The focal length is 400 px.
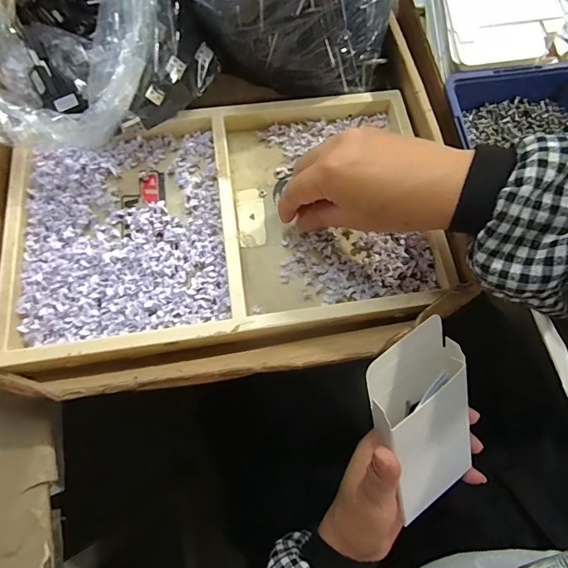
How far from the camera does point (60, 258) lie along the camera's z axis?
0.994ft

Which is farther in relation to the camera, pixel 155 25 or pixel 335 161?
pixel 155 25

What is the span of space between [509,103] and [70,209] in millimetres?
365

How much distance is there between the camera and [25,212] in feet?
1.02

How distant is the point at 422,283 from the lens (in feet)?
1.00

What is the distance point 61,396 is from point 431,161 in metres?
0.26

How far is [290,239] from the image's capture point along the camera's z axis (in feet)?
1.05

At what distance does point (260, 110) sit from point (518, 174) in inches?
8.78

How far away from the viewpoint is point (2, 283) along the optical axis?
29.1 cm

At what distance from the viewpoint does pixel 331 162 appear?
240 mm

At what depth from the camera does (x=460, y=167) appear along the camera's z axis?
0.22 m

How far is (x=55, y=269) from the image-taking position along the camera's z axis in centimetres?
30.0

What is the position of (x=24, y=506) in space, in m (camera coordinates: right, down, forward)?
(-0.168, 0.144, 0.275)

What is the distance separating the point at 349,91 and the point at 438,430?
28.2 centimetres

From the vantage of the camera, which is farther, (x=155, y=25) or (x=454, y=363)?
(x=155, y=25)

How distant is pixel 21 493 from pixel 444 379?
0.935 ft

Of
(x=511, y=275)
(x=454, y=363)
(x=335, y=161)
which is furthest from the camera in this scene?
(x=454, y=363)

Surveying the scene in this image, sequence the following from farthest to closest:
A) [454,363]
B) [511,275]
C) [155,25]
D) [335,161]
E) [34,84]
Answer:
1. [34,84]
2. [155,25]
3. [454,363]
4. [335,161]
5. [511,275]

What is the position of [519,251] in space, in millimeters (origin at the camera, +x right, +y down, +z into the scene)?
(127, -18, 211)

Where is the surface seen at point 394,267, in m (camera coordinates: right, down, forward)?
(0.086, -0.013, 0.309)

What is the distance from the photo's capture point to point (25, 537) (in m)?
0.27

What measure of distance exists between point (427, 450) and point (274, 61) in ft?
1.04
